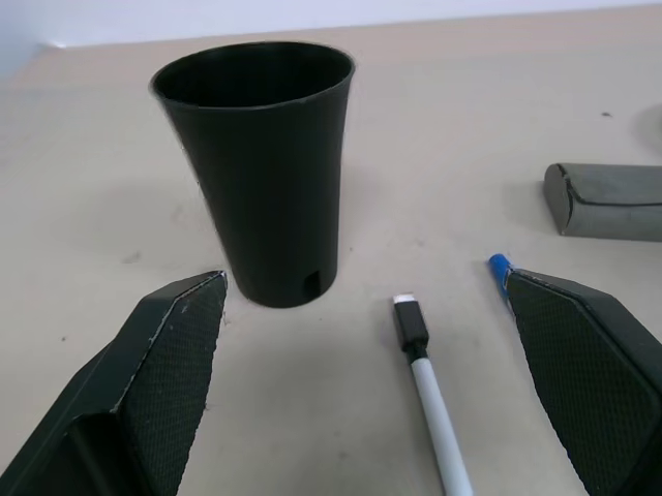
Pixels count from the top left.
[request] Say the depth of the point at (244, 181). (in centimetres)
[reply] The point at (244, 181) lies at roughly 15.5 centimetres from the camera.
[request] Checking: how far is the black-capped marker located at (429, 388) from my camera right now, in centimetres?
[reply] The camera sees the black-capped marker located at (429, 388) at a depth of 16.9 centimetres.
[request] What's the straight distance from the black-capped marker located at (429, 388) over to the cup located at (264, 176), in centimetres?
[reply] As the crow flies, the black-capped marker located at (429, 388) to the cup located at (264, 176) is 10.9 centimetres.
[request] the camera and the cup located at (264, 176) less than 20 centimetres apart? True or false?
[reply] true
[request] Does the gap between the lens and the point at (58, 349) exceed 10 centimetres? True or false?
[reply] true
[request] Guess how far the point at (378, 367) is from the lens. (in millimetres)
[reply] Relative to the camera, the point at (378, 367) sits at a depth of 185 millimetres.
